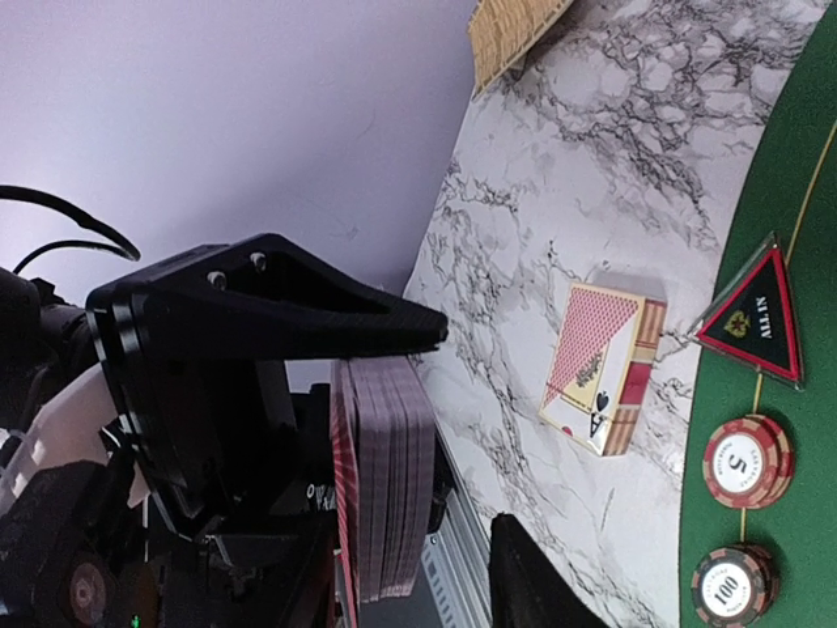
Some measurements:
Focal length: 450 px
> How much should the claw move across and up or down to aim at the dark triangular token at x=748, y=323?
6.0 inches to the right, 0.4 inches up
